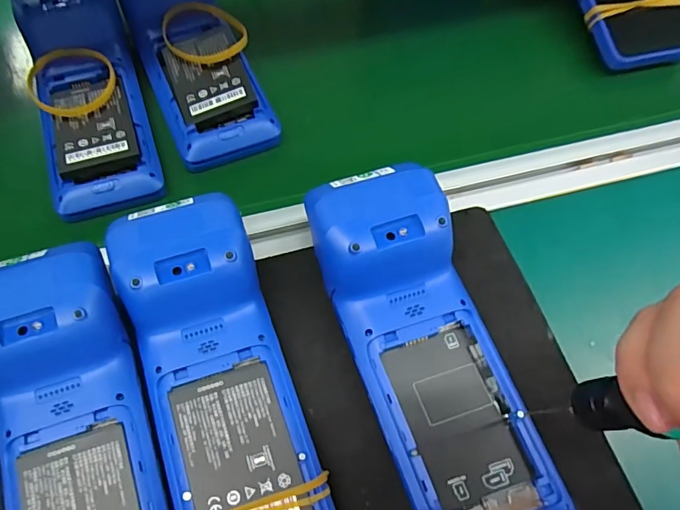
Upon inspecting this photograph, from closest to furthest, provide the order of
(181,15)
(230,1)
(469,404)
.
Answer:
(469,404) → (181,15) → (230,1)

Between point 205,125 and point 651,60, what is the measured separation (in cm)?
37.6

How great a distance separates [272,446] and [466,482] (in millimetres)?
107

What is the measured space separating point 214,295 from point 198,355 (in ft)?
0.116

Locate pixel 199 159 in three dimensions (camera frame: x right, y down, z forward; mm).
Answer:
(-108, -71, 357)

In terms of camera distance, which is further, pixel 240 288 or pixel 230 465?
pixel 240 288

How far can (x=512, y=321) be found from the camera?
0.318 m

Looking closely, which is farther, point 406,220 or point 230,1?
point 230,1

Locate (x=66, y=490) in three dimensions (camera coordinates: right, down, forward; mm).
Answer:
(-142, 122, 218)

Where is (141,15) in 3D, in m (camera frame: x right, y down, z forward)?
(-0.169, -0.199, 0.401)

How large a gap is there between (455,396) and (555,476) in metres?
0.064

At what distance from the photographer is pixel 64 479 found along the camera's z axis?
220 millimetres

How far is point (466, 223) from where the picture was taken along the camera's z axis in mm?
350

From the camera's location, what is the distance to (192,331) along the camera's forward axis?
26.4 cm

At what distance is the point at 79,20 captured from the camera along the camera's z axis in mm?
382

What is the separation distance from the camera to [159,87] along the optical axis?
0.383 metres

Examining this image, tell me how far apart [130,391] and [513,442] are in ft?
0.714

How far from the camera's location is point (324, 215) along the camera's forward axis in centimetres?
28.4

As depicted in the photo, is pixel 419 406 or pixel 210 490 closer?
pixel 210 490

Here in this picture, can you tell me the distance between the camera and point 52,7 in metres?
0.371

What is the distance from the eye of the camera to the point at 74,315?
0.235 m

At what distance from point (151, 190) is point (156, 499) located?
21.4cm

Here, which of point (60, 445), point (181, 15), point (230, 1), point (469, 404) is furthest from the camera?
point (230, 1)
